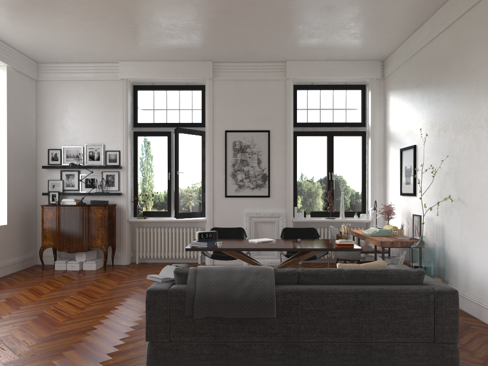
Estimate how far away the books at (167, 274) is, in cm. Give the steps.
Edges: (151, 280), (180, 265)
True size ≈ 31.0 cm
Apparent size = √((180 - 151)² + (280 - 265)²) = 33 px
Focal length ≈ 420 px
Depth = focal length × true size / apparent size = 420 × 31.0 / 33 = 394.5 cm
